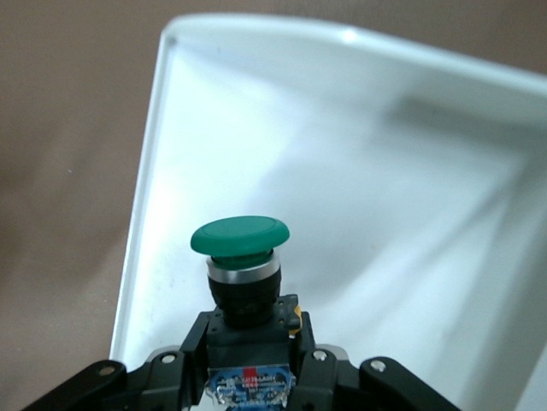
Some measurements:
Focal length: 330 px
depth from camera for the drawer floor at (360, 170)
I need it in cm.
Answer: 22.1cm
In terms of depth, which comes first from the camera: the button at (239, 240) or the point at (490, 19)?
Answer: the button at (239, 240)
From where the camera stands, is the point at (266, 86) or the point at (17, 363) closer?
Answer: the point at (266, 86)
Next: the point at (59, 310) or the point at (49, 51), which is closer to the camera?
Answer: the point at (49, 51)
